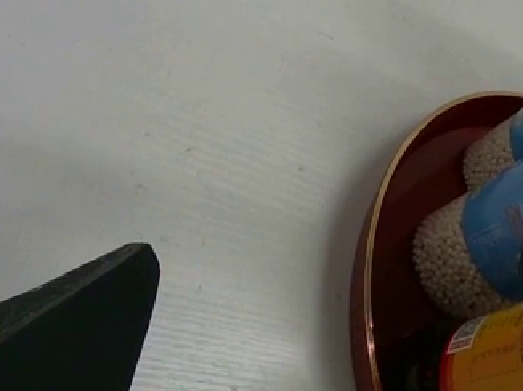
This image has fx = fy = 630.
> Do we move right or left to line up with the yellow label @ (504, 388)?
Options: left | right
right
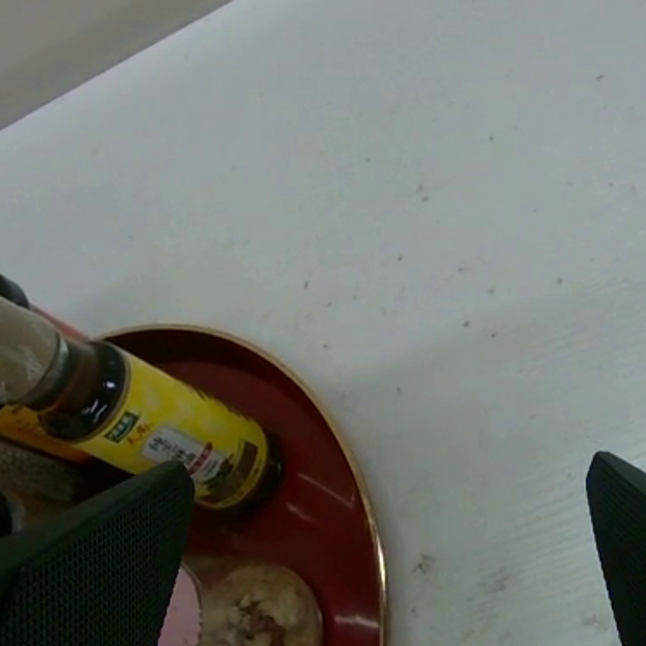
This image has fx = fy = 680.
> Do we move right or left to line up with the yellow bottle @ (115, 404)?
Options: right | left
left
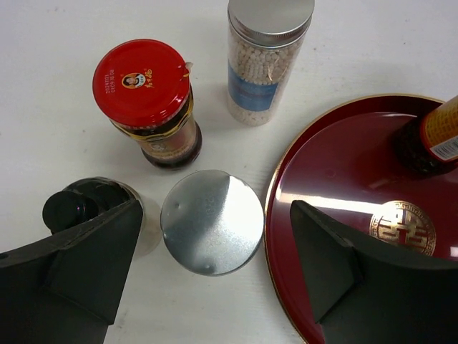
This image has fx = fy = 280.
> Do we move right or left to line up with the red-capped jar @ (142, 100)?
Options: right | left
left
